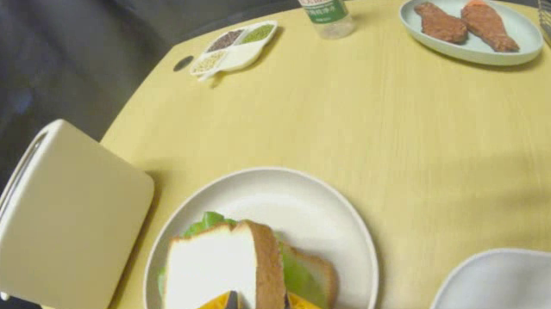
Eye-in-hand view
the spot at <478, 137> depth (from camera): 20.4 cm
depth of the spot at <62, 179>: 21.8 cm
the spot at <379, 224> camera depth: 20.1 cm
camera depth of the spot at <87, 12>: 59.6 cm
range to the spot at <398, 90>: 27.7 cm
